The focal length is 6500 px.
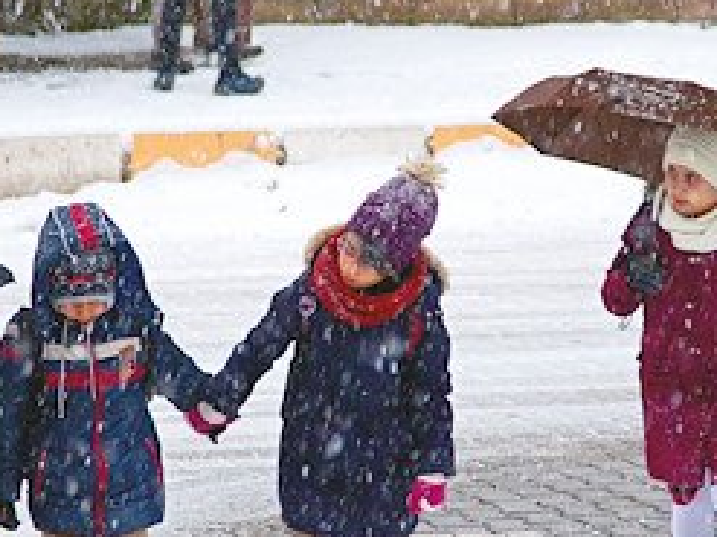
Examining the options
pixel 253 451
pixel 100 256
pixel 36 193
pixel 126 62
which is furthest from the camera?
pixel 126 62

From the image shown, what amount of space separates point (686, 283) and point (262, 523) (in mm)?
4038

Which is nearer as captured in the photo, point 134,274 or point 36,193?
point 134,274

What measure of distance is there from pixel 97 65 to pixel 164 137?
556cm

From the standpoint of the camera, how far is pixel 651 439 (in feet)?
56.1

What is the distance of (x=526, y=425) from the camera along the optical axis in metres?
23.7

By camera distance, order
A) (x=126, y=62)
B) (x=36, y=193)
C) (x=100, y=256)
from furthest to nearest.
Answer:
(x=126, y=62) → (x=36, y=193) → (x=100, y=256)

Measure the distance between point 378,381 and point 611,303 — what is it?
152 centimetres

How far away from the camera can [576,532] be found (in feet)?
66.7

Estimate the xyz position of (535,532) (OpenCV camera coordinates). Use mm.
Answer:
(553, 825, 20292)

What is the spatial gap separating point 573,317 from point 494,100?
876 centimetres

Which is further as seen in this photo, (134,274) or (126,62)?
(126,62)

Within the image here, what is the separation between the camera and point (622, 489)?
2171 cm

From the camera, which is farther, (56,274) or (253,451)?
(253,451)

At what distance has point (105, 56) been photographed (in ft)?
129

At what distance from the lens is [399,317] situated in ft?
50.9

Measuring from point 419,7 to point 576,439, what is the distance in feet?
56.4

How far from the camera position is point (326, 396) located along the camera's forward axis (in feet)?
51.0

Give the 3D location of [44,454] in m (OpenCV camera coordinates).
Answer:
(-0.73, 0.43, 15.07)

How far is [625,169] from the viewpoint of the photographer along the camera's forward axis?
17.3 meters

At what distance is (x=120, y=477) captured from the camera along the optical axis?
15122 mm

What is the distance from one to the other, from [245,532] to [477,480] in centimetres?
178

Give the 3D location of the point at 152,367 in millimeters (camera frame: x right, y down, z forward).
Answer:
(-485, 232, 15303)
